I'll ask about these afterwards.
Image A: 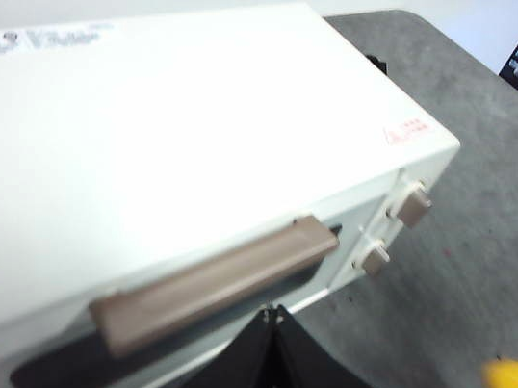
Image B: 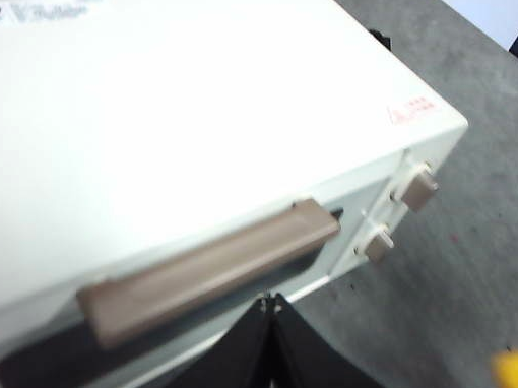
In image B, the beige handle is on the left.
